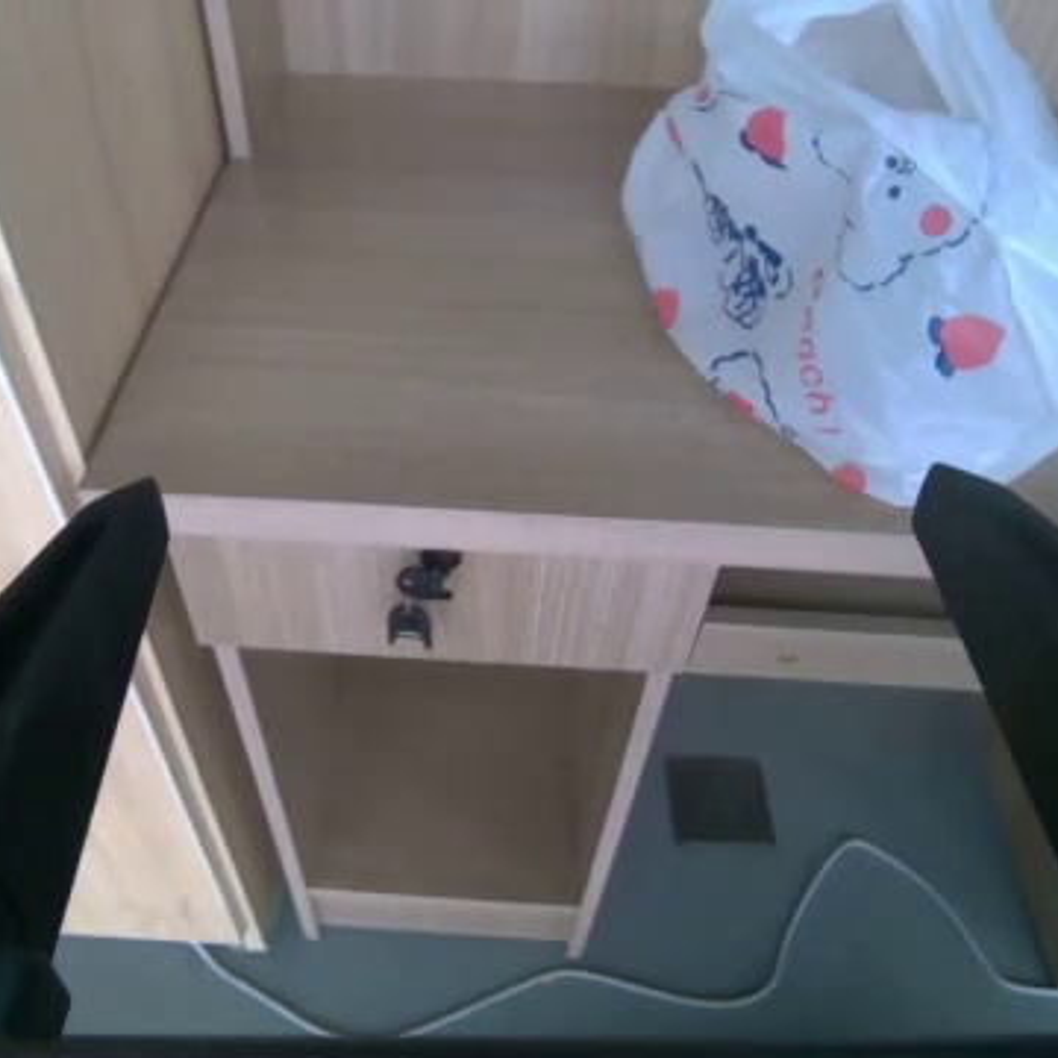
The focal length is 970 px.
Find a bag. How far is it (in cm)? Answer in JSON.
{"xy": [918, 251], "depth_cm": 35.8}
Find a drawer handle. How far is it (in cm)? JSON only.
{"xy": [424, 589], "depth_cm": 49.1}
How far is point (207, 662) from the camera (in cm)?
66.6
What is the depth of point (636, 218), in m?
0.528
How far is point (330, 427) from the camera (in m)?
0.484
